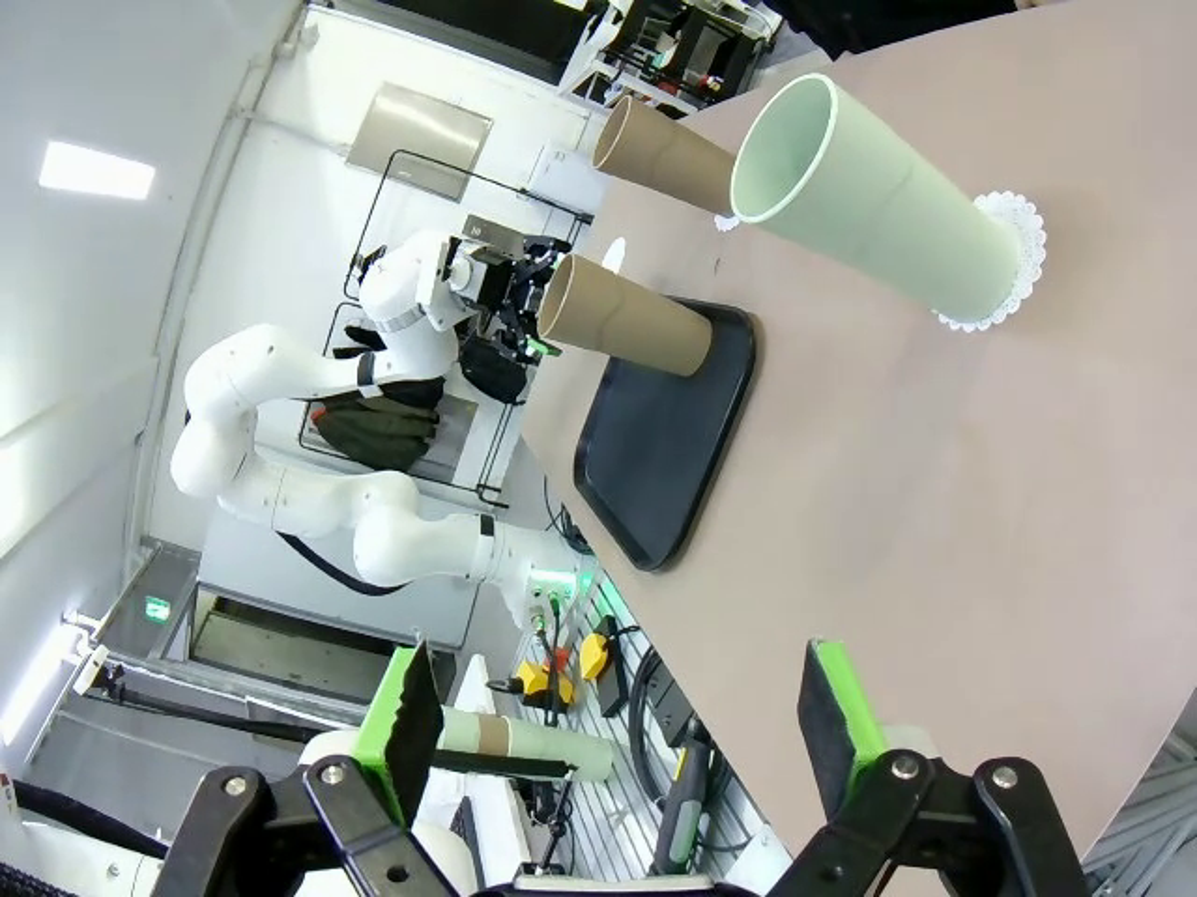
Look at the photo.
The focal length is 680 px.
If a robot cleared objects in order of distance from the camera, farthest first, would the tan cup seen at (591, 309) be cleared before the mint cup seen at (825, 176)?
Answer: Yes.
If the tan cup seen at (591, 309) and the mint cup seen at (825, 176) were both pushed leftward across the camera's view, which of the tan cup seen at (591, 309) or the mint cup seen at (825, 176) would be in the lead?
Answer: The tan cup.
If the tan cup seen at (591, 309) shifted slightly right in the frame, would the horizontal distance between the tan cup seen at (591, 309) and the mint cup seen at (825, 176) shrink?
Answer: Yes.
